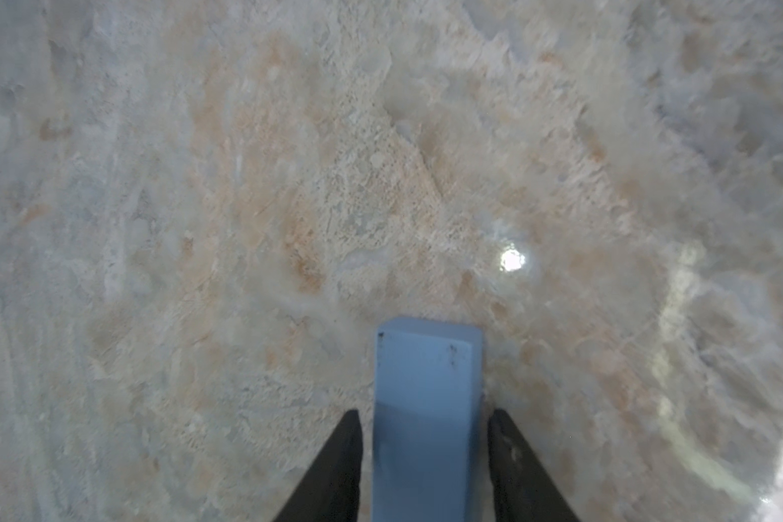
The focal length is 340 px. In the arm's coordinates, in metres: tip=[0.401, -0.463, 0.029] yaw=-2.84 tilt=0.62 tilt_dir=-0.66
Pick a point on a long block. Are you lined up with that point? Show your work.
Long block: at (424, 373)
Spot straight below the gripper: (427, 422)
Offset right in the image ~ 0.002 m
Offset up in the image ~ 0.015 m
Image right, in the arm's axes = (cos(yaw), sin(yaw)) = (cos(-2.84), sin(-2.84)) = (-0.955, -0.297)
Image up, in the arm's axes = (-sin(yaw), cos(yaw)) = (0.297, -0.955)
Move = offset right * image right + offset up * image up = 0.002 * (-0.955, -0.297) + 0.015 * (0.297, -0.955) = (0.003, -0.015) m
Target = tip + move = (0.401, -0.463) + (0.003, -0.015) = (0.404, -0.478) m
Length of the move = sqrt(0.003**2 + (-0.015)**2) = 0.015 m
Lined up (within 0.02 m)? 0.015 < 0.02, so yes
